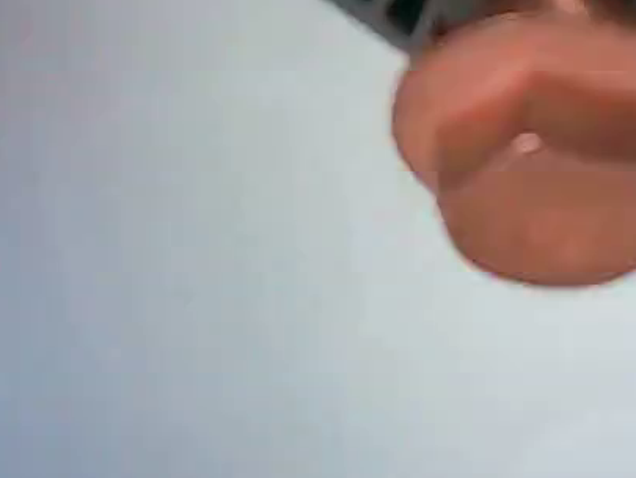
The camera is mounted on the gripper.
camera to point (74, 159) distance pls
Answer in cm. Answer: 26.9 centimetres.
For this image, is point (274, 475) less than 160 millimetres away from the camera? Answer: Nope.
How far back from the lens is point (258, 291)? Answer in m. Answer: 0.272 metres.
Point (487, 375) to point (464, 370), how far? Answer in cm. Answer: 0.9 centimetres.
